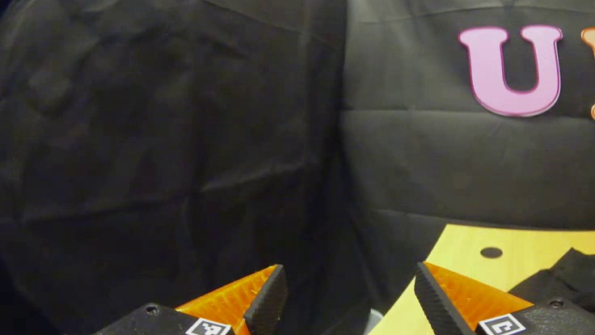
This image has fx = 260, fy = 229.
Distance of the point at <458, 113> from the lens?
584 mm
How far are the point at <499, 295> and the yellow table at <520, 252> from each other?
484 mm
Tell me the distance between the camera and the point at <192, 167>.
429 mm
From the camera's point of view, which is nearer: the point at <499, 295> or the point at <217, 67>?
the point at <499, 295>
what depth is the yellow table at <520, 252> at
359 mm
